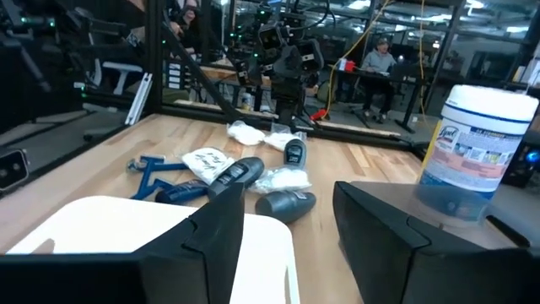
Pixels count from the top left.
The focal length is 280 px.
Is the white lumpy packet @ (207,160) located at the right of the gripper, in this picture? no
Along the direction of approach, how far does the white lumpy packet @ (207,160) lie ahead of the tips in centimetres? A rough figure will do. 34
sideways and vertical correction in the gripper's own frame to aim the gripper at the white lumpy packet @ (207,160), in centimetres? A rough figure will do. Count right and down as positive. [-12, 13]
